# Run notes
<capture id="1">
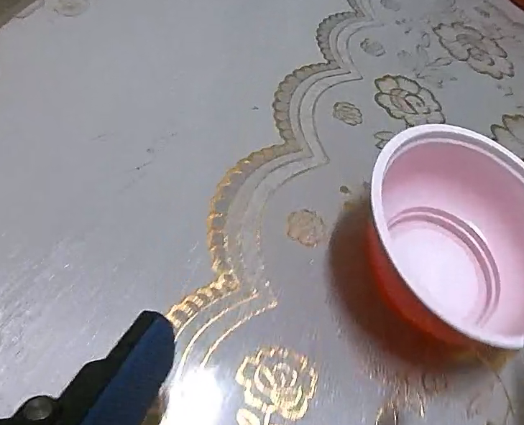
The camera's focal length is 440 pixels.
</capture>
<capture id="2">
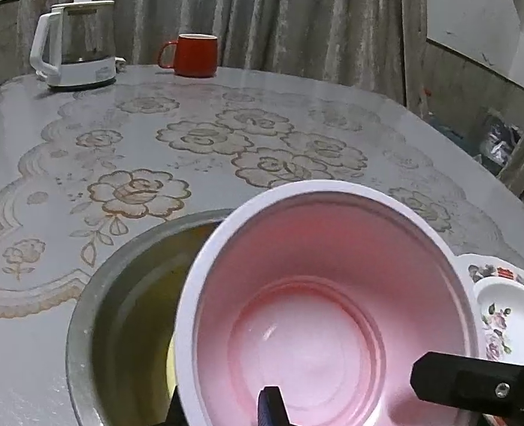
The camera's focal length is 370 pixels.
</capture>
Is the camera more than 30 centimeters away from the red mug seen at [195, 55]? yes
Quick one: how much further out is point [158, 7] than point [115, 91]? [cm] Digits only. 101.2
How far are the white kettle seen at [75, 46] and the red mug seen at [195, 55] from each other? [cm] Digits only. 23.6
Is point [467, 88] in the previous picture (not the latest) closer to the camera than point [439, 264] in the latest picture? no
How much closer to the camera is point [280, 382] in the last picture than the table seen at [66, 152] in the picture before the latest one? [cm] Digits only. 7.4
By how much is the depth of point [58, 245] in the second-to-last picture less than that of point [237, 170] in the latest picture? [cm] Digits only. 19.4
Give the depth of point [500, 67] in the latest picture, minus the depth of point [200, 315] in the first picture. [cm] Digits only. 211.5
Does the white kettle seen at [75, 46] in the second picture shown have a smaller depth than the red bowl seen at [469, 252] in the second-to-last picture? no
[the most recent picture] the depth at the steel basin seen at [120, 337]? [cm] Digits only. 14.3
